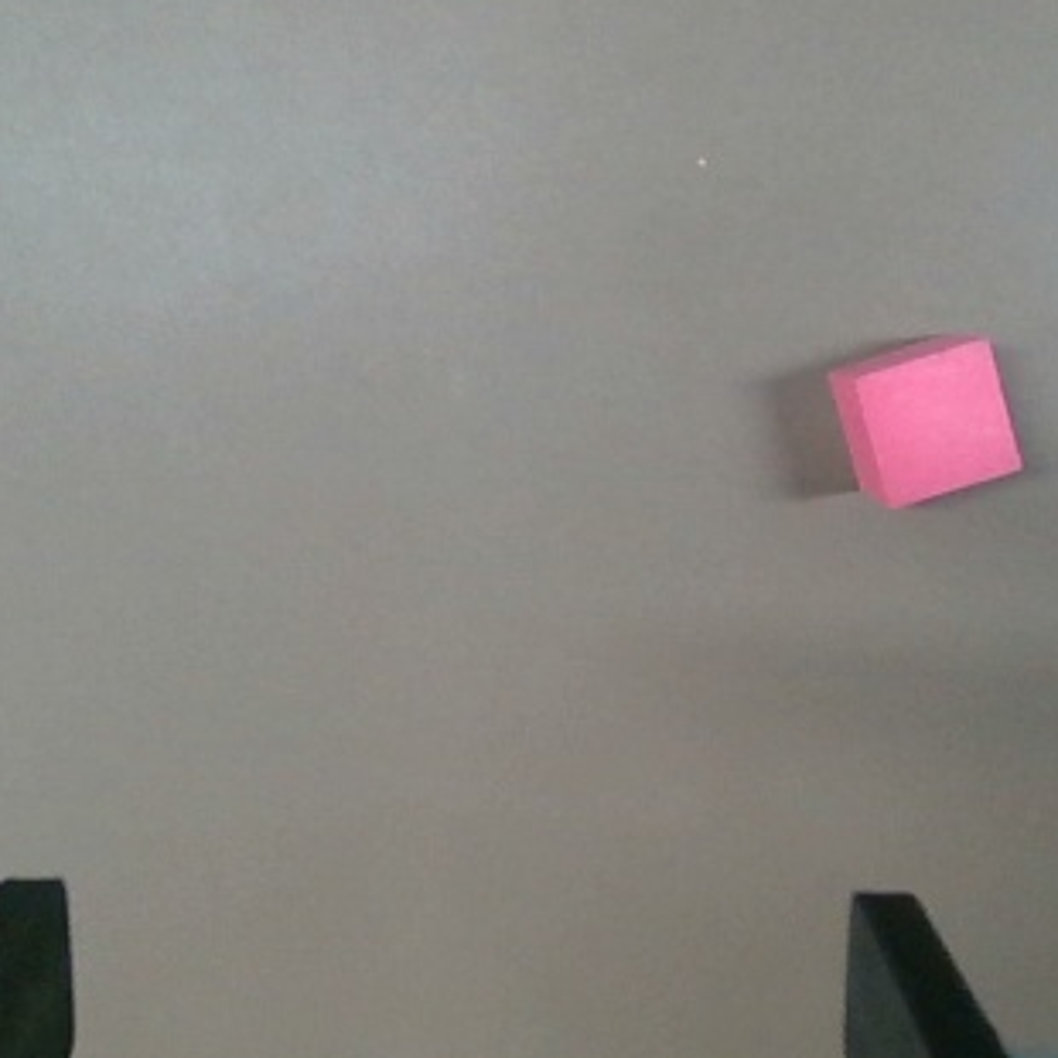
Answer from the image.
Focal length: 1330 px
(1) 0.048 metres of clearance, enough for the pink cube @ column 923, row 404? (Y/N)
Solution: N
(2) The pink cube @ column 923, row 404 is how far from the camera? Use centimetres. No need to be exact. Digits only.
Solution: 57
